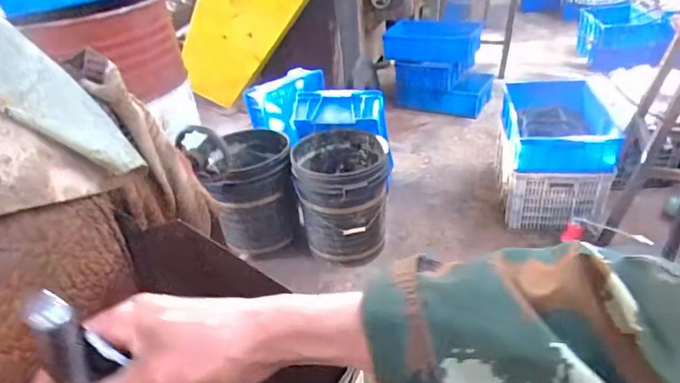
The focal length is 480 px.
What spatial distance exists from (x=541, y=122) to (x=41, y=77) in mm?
2063

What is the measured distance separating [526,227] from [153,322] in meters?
1.927

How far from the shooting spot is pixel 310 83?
2370 mm

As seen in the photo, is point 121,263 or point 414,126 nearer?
point 121,263

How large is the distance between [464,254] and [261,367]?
169.8 centimetres

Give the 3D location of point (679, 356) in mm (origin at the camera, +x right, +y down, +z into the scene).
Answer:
(162, 79, 229)

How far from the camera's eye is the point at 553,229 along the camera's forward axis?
78.93 inches

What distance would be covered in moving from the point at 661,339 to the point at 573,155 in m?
1.692

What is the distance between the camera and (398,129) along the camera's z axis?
9.506 feet

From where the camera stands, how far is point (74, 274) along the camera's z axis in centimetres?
51.7

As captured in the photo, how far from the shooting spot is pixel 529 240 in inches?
79.80

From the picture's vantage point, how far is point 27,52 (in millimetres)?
519

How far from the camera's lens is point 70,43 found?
5.391 feet

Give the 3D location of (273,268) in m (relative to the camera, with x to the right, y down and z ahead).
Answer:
(-0.275, 0.318, 1.975)

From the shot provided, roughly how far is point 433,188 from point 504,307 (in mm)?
2073

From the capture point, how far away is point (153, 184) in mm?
661

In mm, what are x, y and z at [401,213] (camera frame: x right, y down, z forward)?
(292, 103, 2260)

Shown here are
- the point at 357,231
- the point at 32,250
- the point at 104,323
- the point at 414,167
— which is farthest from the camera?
the point at 414,167

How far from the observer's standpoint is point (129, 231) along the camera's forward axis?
57.3 cm

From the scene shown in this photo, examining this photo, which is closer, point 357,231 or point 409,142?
point 357,231

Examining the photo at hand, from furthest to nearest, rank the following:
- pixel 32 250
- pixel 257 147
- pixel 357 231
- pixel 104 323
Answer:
pixel 257 147
pixel 357 231
pixel 32 250
pixel 104 323

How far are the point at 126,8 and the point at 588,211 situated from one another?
1921 millimetres

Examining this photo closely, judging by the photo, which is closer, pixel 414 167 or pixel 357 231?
pixel 357 231
